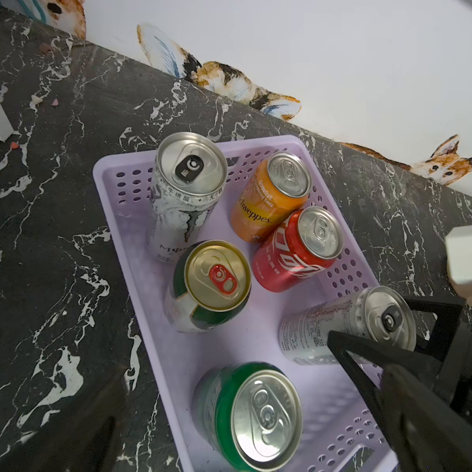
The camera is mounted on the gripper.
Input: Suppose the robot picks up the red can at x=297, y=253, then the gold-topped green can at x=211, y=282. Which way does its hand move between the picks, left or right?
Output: left
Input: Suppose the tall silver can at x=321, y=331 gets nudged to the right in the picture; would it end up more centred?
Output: no
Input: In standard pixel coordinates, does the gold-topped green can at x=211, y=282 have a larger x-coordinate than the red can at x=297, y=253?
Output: no
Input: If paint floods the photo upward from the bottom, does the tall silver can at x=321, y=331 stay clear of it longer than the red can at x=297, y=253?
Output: no
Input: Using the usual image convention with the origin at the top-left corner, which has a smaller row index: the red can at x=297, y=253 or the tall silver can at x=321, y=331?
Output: the red can
